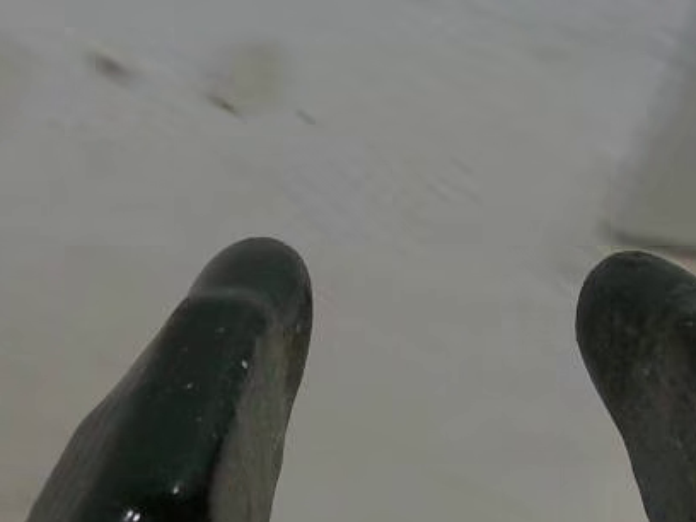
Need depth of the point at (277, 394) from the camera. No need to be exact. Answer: Around 8 centimetres
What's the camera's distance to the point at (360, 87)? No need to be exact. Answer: Around 21 centimetres
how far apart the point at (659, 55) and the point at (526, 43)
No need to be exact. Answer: Around 4 centimetres
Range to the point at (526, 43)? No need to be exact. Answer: Around 20 centimetres
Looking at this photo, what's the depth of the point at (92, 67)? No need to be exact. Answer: Around 20 centimetres
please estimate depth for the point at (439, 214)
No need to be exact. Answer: Around 23 centimetres
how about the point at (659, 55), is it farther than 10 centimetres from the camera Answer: Yes
